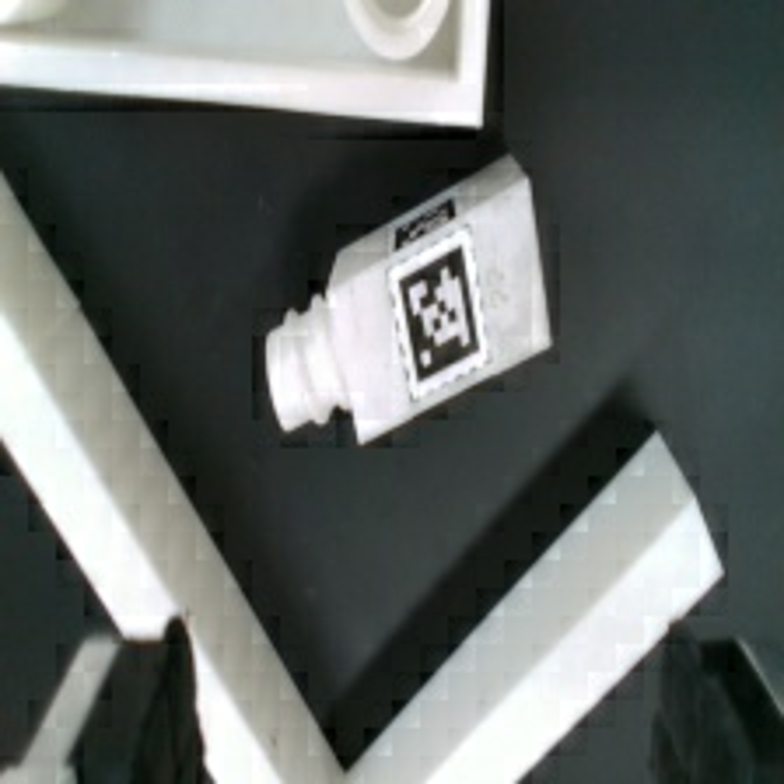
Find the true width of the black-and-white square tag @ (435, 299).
0.026 m.

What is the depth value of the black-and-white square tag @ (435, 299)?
0.166 m.

